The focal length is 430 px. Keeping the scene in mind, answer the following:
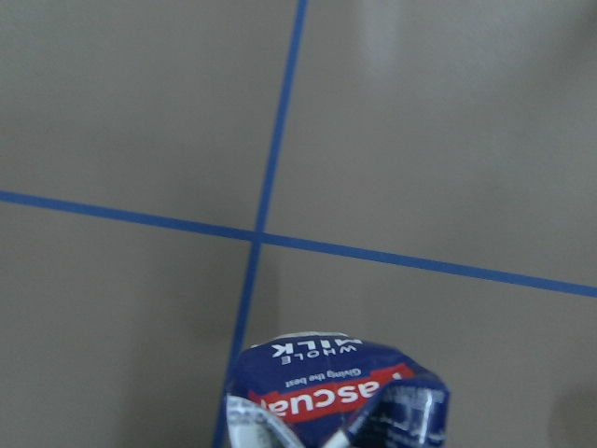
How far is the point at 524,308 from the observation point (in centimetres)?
42.1

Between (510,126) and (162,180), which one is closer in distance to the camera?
(162,180)

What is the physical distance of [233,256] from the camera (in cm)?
41.3

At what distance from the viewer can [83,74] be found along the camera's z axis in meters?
0.429

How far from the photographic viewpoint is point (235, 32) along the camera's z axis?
0.445m

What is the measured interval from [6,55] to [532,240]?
1.815ft

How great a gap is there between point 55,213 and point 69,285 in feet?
0.228

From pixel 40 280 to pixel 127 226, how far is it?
3.61 inches

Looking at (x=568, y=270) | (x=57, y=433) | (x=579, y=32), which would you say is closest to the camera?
(x=57, y=433)

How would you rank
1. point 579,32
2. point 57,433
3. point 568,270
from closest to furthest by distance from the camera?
point 57,433 < point 568,270 < point 579,32

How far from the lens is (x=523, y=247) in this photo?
42.9 centimetres

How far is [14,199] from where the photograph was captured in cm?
40.9

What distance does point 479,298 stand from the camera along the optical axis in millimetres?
420

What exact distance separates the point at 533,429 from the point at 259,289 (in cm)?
28.8

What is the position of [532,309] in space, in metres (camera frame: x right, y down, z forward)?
(0.226, 0.080, 0.421)

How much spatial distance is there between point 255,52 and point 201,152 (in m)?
0.118

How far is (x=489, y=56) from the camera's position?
45.7 centimetres

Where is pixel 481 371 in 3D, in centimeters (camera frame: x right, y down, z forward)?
(17.3, 13.7, 41.0)

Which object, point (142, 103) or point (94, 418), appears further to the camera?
point (142, 103)

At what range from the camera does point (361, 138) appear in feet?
1.430

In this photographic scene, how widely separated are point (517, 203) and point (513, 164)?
0.040 m

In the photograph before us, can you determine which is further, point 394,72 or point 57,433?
point 394,72

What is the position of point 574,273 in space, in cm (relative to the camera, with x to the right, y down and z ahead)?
(27.2, 4.6, 42.8)
